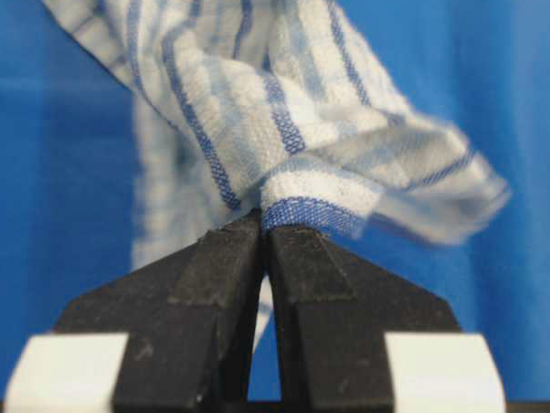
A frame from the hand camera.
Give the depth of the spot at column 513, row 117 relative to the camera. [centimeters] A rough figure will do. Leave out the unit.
29

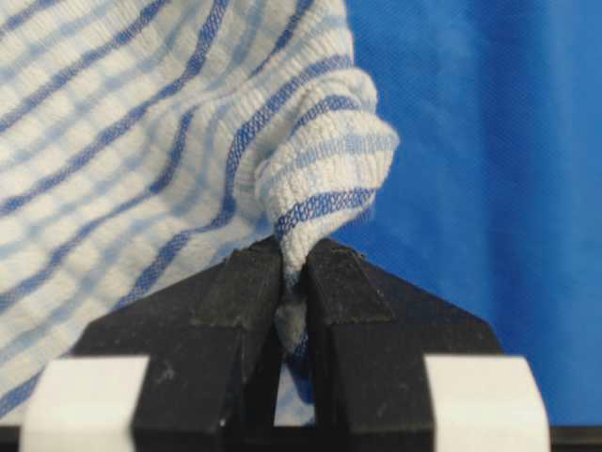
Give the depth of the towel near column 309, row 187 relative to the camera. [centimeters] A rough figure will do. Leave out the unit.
13

